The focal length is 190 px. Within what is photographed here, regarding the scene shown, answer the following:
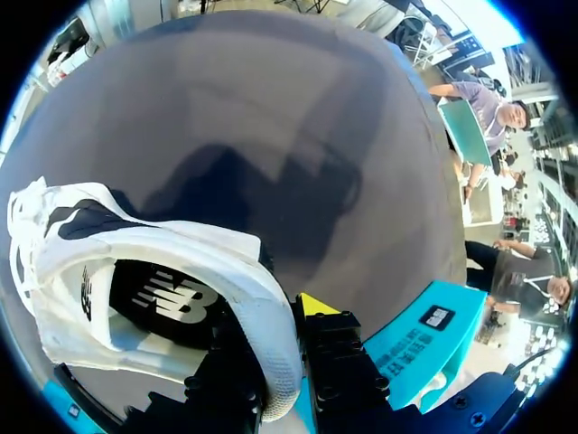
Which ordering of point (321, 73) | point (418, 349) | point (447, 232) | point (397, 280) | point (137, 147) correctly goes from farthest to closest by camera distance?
point (447, 232)
point (397, 280)
point (321, 73)
point (418, 349)
point (137, 147)

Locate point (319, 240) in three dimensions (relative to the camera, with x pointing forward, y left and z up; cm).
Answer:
(21.9, -3.7, -2.2)

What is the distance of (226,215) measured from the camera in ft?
0.609

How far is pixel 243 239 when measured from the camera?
9.1cm

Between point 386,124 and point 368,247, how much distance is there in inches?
8.29

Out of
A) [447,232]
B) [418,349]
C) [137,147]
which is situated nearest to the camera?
[137,147]

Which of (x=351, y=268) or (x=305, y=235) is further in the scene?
(x=351, y=268)

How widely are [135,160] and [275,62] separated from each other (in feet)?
0.726

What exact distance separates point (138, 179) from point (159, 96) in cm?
10.7

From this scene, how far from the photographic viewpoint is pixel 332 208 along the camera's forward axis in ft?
0.739

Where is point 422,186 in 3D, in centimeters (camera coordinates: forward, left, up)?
(29.3, -25.5, 6.6)

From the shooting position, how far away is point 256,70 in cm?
19.3

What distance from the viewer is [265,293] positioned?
2.74 inches

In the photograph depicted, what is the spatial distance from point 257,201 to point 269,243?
0.151 ft

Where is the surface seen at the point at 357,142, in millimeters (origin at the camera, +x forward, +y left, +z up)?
(240, -98, 111)

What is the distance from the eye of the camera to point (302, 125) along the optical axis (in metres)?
0.213

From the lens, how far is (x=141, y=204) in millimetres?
156

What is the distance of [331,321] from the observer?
8.4 cm

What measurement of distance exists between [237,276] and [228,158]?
0.152 metres

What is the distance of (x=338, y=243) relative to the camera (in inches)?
8.97

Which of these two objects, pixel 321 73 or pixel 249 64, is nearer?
pixel 249 64

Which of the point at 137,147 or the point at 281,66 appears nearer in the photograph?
the point at 137,147

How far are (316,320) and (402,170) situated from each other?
0.957 ft
